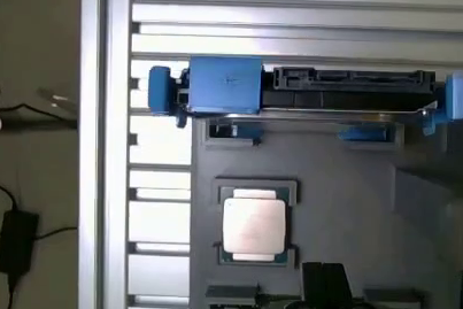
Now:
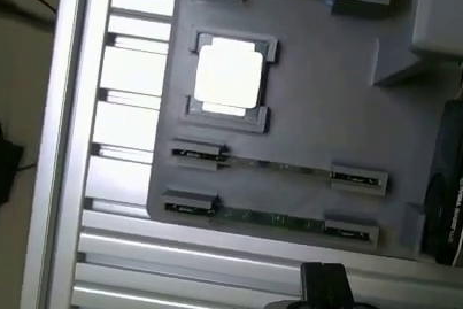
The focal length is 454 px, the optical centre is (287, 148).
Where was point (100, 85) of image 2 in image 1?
[129, 239]
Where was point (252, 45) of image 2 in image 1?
[273, 193]
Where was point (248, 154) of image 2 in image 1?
[281, 289]
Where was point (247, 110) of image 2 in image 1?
[276, 256]
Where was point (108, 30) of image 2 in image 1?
[129, 184]
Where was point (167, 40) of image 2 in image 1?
[188, 190]
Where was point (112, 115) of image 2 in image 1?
[143, 266]
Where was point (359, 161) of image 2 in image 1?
[388, 286]
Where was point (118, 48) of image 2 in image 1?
[142, 202]
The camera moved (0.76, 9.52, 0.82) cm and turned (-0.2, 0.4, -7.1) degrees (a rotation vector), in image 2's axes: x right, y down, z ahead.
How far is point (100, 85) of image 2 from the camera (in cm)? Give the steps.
Same point in image 1: (129, 239)
Lens distortion: small
Corrected for the turn = (129, 239) rotated by (0.2, -0.4, 7.1) degrees = (116, 217)
Disparity in y = 217 - 85 = 132 px
Pixels from centre = 217 - 148 = 69 px
Depth = (focal length * move down - pixels from centre * move ahead) / disparity = (454 * 9.52 - 69 * 0.82) / 132 = (4322.08 - 56.58) / 132 = 4265.5 / 132 = 32.3 cm
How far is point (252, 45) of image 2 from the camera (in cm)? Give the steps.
Same point in image 1: (273, 193)
Lens distortion: small
Corrected for the turn = (273, 193) rotated by (0.2, -0.4, 7.1) degrees = (264, 189)
Disparity in y = 189 - 45 = 144 px
Pixels from centre = 189 - 148 = 41 px
Depth = (focal length * move down - pixels from centre * move ahead) / disparity = (454 * 9.52 - 41 * 0.82) / 144 = (4322.08 - 33.62) / 144 = 4288.46 / 144 = 29.8 cm
